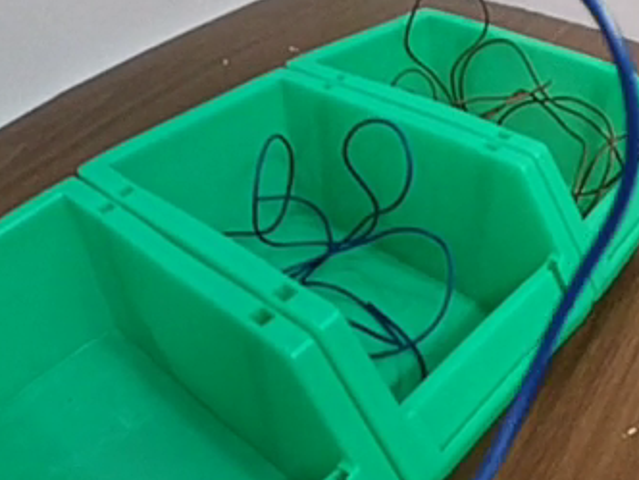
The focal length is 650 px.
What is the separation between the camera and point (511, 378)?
0.709 feet

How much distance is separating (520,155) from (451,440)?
112 mm

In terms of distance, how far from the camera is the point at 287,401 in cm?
18.6

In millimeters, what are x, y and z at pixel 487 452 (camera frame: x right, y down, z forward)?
(65, 79, 232)

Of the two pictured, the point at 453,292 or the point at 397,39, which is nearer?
the point at 453,292

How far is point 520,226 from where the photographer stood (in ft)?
0.821

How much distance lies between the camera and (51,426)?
24.8 cm

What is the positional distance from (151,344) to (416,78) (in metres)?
0.221

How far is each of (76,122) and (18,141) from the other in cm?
4.8

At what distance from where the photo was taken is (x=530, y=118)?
0.350 m

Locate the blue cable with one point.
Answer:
(564, 299)

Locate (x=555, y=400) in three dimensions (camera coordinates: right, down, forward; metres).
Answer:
(0.098, 0.063, 0.248)

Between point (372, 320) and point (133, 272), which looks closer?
point (133, 272)

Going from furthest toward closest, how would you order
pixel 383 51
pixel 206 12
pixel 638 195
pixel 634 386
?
pixel 206 12 → pixel 383 51 → pixel 638 195 → pixel 634 386

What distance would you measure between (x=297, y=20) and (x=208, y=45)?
9.3 cm

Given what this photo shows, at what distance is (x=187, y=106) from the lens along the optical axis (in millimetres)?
472

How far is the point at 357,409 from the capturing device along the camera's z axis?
0.180 metres

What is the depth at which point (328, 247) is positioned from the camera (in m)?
0.327
